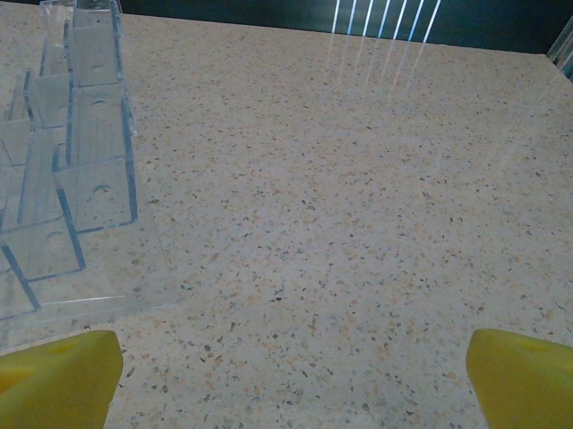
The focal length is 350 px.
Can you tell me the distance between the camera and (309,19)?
40.6 cm

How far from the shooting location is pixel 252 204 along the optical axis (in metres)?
0.229

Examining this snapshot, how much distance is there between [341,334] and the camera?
17.7 cm

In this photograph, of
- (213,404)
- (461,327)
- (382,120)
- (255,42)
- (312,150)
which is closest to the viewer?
(213,404)

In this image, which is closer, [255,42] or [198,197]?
[198,197]

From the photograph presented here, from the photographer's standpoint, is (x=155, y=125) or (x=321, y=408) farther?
(x=155, y=125)

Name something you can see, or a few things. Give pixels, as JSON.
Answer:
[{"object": "tray", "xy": [72, 171]}]

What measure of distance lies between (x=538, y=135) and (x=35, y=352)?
0.380m

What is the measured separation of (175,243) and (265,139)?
113 millimetres

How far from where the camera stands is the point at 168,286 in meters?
0.186

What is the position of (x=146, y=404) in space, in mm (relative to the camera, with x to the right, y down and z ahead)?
(-61, 81, 150)

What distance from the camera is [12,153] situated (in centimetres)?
23.9

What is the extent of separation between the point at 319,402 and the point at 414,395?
0.045m

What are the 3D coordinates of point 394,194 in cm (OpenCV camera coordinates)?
(7.5, -1.7, 24.6)

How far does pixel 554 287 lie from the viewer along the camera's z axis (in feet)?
0.679

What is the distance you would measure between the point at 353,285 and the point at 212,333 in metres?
0.080

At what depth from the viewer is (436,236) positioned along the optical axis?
22.5 cm

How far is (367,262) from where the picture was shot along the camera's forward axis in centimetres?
20.7
